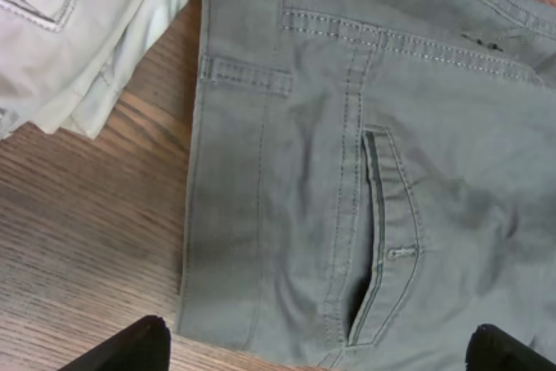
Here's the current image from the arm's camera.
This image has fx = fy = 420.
How far does the slit pocket seen at (379, 236) sit to either side of the jaws in cm? A rough figure will do. Just the number. Use signs: + is left. -> -3
gripper pushed 5 centimetres where it points... still short of the slit pocket seen at (379, 236)? -> Yes
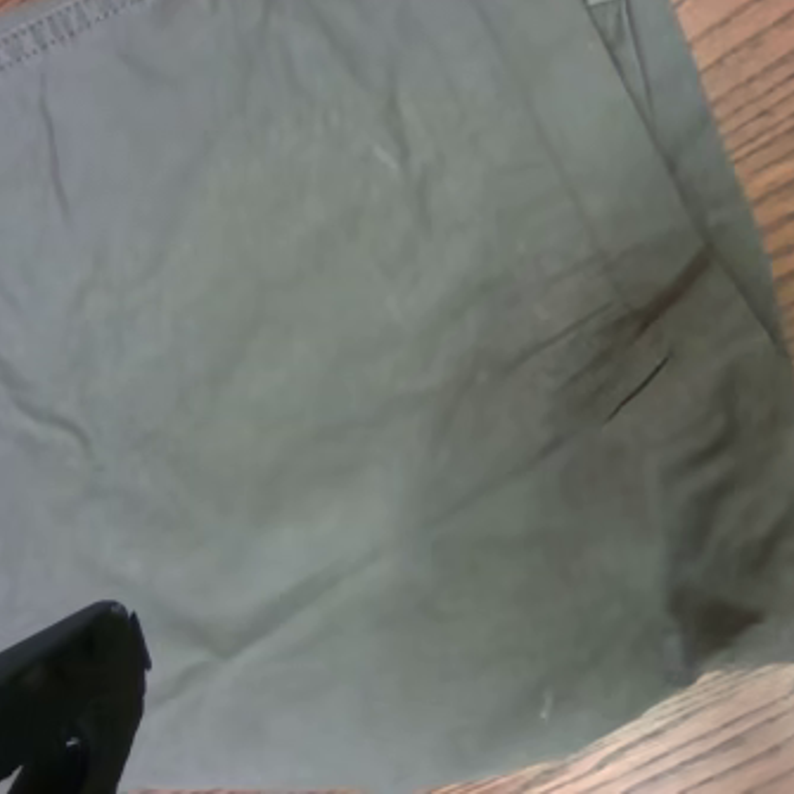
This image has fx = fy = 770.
How far does the clothes seen at (273, 347) sit to either side of the jaws in cm? A rough figure will do. Just the number. Positive means left. -> +8
gripper pushed 7 centimetres where it points... still short of the clothes seen at (273, 347)? -> Yes
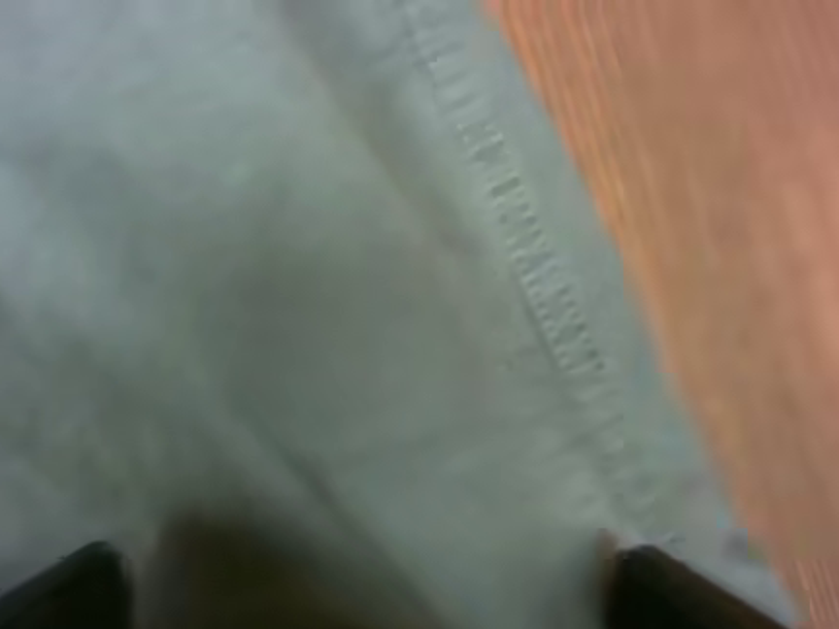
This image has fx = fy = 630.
How far does the stitched hem seen at (529, 251) sit to either side of the jaws in cm? A rough figure will do. Just the number. Positive means left. -> -4
gripper pushed 4 centimetres where it points... still short of the stitched hem seen at (529, 251)? -> Yes
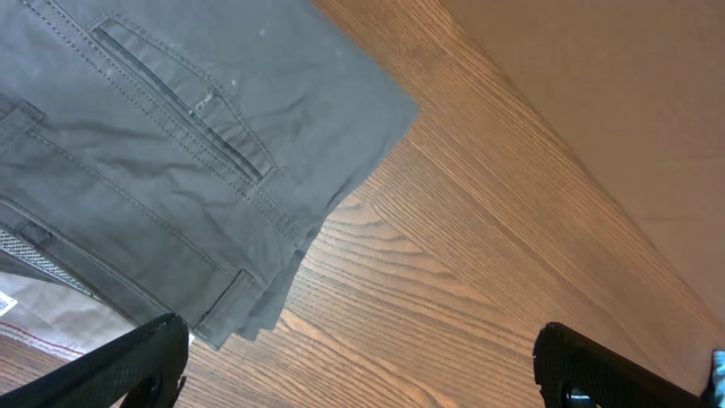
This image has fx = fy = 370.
How far does the shorts seen at (170, 147) sit to either side of the jaws in cm? A rough figure will do. Just the number. Use signs: + is left. -> +12
gripper pushed 7 centimetres where it points... still short of the shorts seen at (170, 147)? -> Yes
